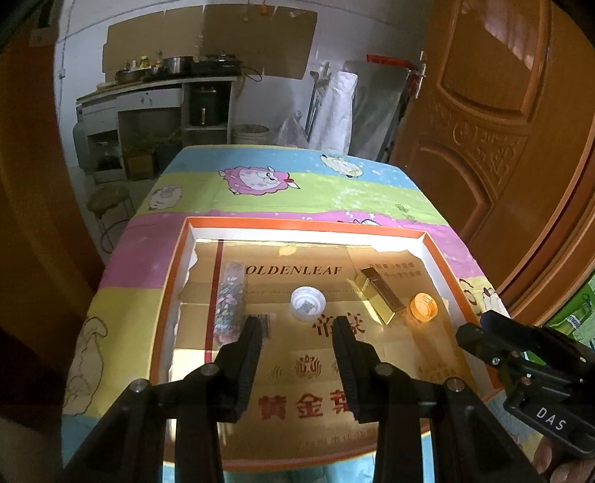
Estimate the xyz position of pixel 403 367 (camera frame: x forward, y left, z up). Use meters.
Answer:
(0.180, -0.095, -0.110)

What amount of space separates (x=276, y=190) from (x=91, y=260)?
27.8 centimetres

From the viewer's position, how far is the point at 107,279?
0.19 meters

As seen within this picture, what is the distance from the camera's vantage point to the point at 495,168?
1.619ft

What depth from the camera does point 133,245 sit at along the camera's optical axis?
0.24 metres

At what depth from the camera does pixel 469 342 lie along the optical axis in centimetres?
12.3

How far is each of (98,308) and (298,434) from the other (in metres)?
0.21

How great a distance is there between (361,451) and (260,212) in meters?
0.29

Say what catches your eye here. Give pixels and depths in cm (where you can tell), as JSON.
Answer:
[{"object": "shallow orange-rimmed cardboard box", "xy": [175, 269], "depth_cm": 19.7}, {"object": "bright cartoon-sheep cloth", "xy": [261, 181], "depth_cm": 38.7}, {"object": "stool", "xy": [109, 201], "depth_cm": 89.5}, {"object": "clear patterned tube", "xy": [228, 300]}, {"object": "wooden door", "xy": [499, 122]}, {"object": "white bottle cap", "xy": [308, 301], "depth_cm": 20.2}]

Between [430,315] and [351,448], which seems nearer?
[351,448]

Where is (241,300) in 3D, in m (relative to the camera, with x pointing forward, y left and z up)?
(0.185, 0.045, -0.047)

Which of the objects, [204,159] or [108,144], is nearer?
[204,159]

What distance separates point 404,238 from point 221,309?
239 mm

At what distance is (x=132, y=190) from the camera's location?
1.40 metres

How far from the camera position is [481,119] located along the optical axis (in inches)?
20.36

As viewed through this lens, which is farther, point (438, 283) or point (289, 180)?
point (289, 180)

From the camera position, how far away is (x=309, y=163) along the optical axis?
0.47 m

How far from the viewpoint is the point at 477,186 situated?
57.2cm
